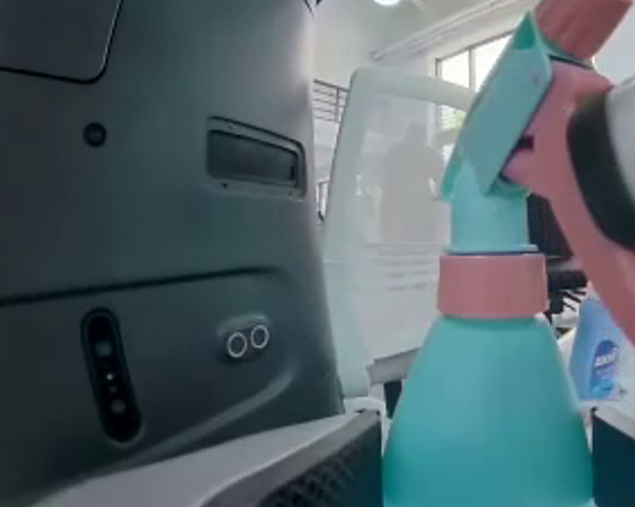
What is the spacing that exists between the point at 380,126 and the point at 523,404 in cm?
52.3

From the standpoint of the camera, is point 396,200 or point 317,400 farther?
point 396,200

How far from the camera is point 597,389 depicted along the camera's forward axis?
0.206 m

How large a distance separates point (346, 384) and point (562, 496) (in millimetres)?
493

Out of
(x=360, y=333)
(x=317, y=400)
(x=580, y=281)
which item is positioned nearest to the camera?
(x=317, y=400)

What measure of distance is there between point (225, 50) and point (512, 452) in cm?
34.9

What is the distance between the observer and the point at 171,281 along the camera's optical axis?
0.899 ft

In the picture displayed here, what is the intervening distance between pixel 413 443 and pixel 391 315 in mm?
524

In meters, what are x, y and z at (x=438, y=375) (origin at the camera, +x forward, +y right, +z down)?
(0.077, 0.028, 0.030)

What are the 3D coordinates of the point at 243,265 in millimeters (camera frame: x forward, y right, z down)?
(321, -65, 11)

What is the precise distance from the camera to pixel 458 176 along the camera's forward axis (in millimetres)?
85

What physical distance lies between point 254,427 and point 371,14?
257.93 inches

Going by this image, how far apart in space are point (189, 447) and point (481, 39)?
617.0 cm

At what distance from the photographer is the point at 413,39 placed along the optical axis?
5.078m

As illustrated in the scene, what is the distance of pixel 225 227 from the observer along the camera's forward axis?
0.309m

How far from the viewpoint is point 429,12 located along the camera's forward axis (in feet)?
15.725

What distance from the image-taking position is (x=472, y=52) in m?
4.843

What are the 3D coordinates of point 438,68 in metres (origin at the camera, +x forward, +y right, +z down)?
(5.456, 1.921, -3.402)

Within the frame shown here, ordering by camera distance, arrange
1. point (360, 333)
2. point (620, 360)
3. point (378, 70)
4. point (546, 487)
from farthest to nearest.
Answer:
point (360, 333)
point (378, 70)
point (620, 360)
point (546, 487)

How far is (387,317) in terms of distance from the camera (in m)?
0.582

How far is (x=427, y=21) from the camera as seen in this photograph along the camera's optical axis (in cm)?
486.0

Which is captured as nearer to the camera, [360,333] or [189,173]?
[189,173]

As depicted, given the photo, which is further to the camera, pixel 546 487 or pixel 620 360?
pixel 620 360
